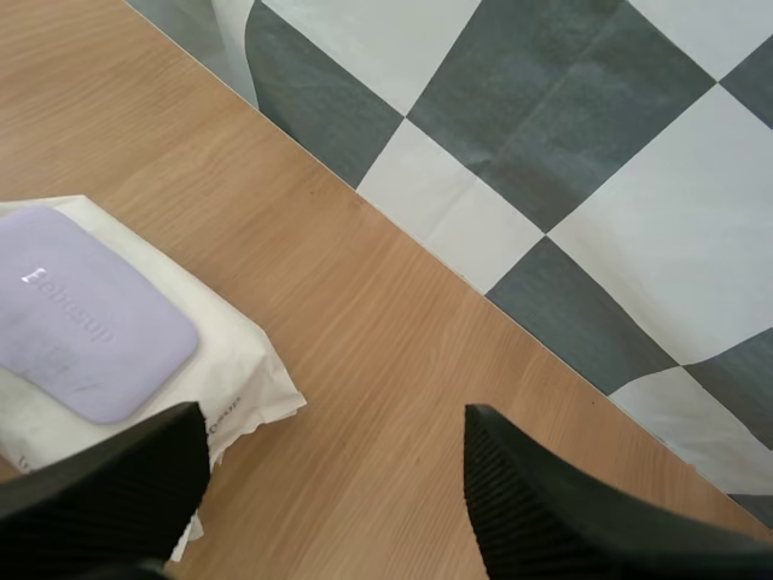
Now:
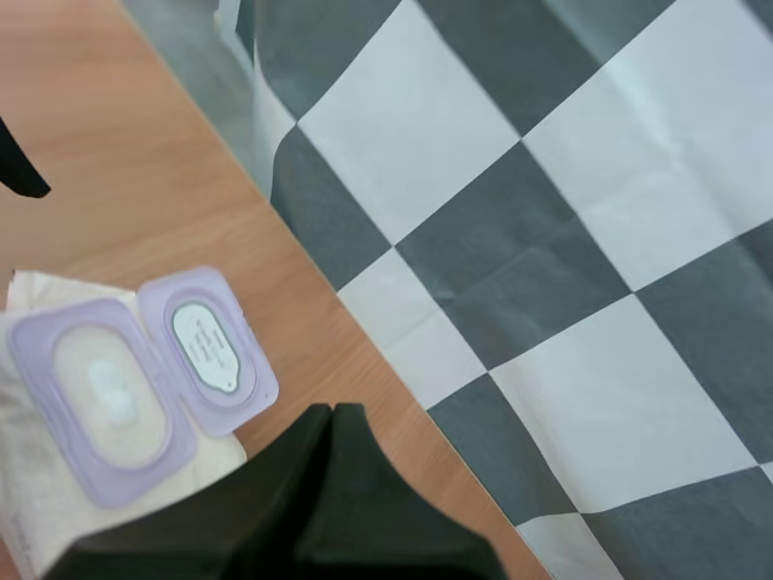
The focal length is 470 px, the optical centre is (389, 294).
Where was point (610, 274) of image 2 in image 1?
[682, 68]
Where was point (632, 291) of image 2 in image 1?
[716, 81]
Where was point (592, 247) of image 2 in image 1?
[652, 38]
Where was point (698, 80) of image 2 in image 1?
out of view
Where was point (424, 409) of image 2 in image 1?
[482, 294]
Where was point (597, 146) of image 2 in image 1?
out of view
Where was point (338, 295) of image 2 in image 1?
[358, 191]
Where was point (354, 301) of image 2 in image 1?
[376, 195]
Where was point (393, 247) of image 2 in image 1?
[405, 117]
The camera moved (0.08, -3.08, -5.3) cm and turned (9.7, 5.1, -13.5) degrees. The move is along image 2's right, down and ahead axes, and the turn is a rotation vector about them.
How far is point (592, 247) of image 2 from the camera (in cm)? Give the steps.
Match in image 1: (652, 38)
Lens distortion: small
Corrected for the turn = (652, 38) rotated by (-9.7, -5.1, 13.5) degrees = (623, 196)
Disparity in y = 196 − 247 = -51 px
Pixels from centre = 196 − 294 = -98 px
Depth = (focal length × move down − pixels from centre × move ahead) / disparity = (470 × (-3.08) − (-98) × (-5.3)) / (-51) = (-1447.6 − 519.4) / (-51) = -1967 / (-51) = 38.6 cm
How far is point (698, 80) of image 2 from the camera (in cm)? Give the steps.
Match in image 1: out of view, so can't triangulate
Depth by eye ≈ 30.8 cm
